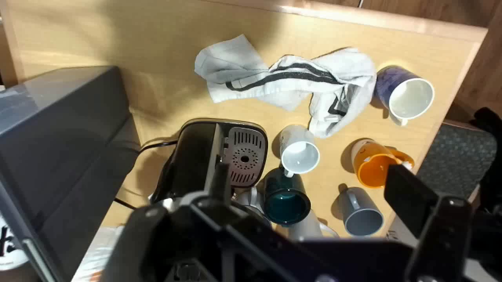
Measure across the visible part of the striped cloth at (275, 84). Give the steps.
Actual size ≈ 33.5 cm
Opposite edges: (200, 76), (371, 96)
Apparent size = √((371 − 200)² + (96 − 76)²) = 172 px
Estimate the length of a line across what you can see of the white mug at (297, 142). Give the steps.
Actual size ≈ 10.5 cm
Opposite edges: (294, 124), (303, 173)
Apparent size = √((303 − 294)² + (173 − 124)²) = 50 px
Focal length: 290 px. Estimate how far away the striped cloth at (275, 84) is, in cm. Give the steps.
Distance from the camera = focal length × actual size / apparent size = 290 × 33.5 / 172 = 56.5 cm
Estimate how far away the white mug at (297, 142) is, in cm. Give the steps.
Distance from the camera = focal length × actual size / apparent size = 290 × 10.5 / 50 = 60.9 cm
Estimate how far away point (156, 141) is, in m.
0.636
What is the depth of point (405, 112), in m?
0.537
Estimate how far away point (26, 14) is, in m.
0.500
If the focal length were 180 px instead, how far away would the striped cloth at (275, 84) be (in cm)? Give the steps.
Distance from the camera = focal length × actual size / apparent size = 180 × 33.5 / 172 = 35.1 cm
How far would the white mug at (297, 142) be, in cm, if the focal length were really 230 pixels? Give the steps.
Distance from the camera = focal length × actual size / apparent size = 230 × 10.5 / 50 = 48.3 cm
